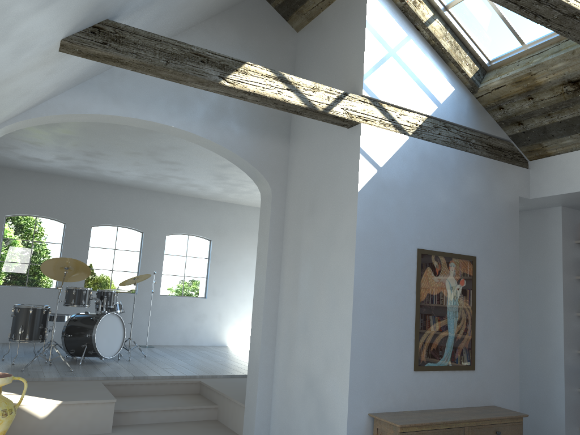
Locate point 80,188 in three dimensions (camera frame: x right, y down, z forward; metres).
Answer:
(-3.82, -0.53, 9.17)

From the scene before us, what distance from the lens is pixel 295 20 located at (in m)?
5.45

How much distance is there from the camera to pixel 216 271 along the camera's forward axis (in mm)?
10277

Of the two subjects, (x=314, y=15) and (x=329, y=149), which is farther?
(x=314, y=15)

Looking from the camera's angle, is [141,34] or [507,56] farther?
[507,56]

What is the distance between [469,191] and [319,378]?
2257 millimetres

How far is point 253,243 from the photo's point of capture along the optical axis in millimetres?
10746

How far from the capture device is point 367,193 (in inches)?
167

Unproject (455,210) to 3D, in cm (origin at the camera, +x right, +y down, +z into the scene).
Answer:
(156, -7, 471)

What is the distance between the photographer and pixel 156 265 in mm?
9688

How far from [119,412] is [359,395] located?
8.82 ft

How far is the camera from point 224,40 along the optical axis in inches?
203

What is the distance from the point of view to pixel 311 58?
522cm

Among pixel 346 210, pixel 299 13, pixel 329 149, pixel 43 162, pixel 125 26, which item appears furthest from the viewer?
pixel 43 162

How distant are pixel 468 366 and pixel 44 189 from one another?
7588 mm

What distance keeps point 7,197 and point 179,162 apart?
3.41 m

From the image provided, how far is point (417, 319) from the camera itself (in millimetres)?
4336

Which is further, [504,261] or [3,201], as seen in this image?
[3,201]

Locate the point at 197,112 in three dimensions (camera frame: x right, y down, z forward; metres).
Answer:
(-0.90, -1.02, 4.92)

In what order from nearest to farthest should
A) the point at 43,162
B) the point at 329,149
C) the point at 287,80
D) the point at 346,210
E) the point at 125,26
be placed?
the point at 125,26 → the point at 287,80 → the point at 346,210 → the point at 329,149 → the point at 43,162

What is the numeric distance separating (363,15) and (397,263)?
2.22 metres

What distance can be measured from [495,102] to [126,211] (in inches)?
274

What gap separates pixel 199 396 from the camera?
20.1 ft
